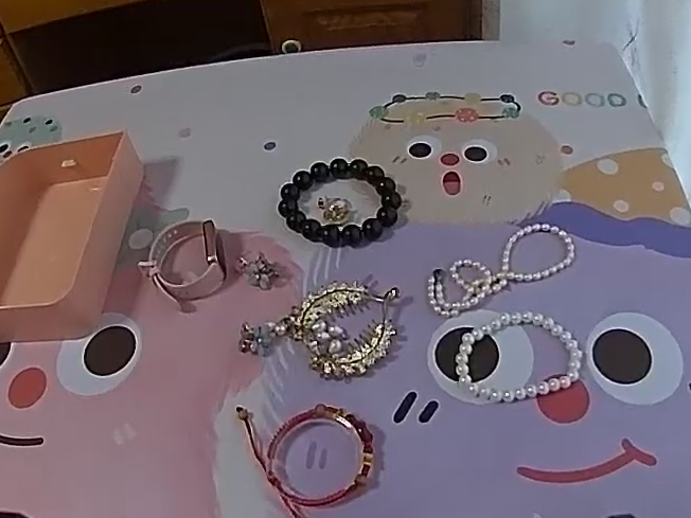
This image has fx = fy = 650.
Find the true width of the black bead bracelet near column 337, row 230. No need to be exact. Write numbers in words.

four inches

